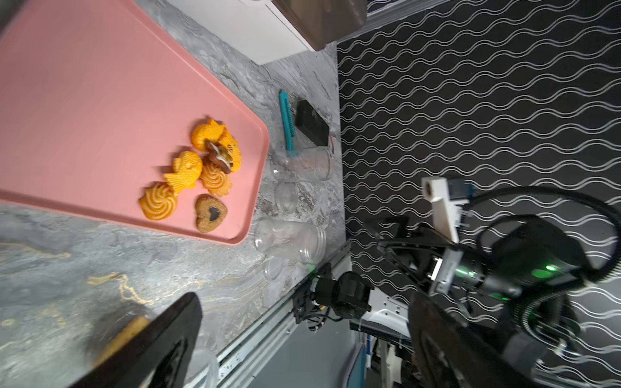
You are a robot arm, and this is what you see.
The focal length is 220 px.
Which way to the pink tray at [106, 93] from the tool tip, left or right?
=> left
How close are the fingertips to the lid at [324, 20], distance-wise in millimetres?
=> 333 millimeters
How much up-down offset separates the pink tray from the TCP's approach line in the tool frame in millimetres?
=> 64 millimeters up
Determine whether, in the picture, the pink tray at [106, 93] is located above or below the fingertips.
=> above
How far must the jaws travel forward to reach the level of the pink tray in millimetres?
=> 179 millimeters
